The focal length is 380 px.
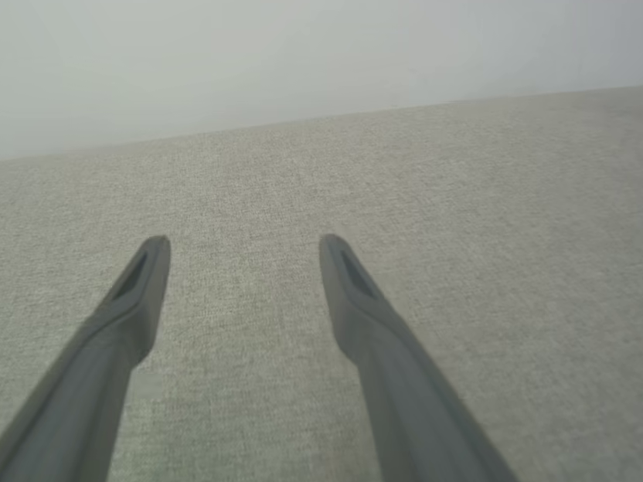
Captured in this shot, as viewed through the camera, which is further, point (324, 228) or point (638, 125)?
point (638, 125)

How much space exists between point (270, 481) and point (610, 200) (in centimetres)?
23.6

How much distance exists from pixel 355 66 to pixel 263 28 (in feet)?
0.421

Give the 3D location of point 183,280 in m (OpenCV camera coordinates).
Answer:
(-0.068, 0.019, 0.180)

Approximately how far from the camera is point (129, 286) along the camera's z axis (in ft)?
0.267

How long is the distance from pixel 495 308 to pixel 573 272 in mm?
48

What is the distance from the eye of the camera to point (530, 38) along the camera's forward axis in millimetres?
526

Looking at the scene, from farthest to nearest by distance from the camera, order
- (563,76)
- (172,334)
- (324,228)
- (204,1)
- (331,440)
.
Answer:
(563,76), (204,1), (324,228), (172,334), (331,440)

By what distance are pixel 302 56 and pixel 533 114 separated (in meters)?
0.267

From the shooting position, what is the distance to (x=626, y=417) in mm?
144

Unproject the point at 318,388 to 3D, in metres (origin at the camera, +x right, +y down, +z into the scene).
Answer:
(-0.002, 0.054, 0.145)

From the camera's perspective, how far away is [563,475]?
13.0 centimetres

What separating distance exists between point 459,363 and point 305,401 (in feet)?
0.199

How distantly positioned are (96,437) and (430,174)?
238 millimetres

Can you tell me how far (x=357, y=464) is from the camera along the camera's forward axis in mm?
127

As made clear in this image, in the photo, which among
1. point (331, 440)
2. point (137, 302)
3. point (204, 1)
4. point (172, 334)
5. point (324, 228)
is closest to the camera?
point (137, 302)

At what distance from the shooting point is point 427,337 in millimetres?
163

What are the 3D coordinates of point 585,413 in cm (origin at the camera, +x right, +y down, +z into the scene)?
(9.0, 5.9, 14.4)

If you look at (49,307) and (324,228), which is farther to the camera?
(324,228)

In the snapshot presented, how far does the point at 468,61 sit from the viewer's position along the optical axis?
1.726 ft

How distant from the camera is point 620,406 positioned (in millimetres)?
147

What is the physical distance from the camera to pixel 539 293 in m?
0.182

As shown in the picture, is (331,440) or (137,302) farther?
(331,440)
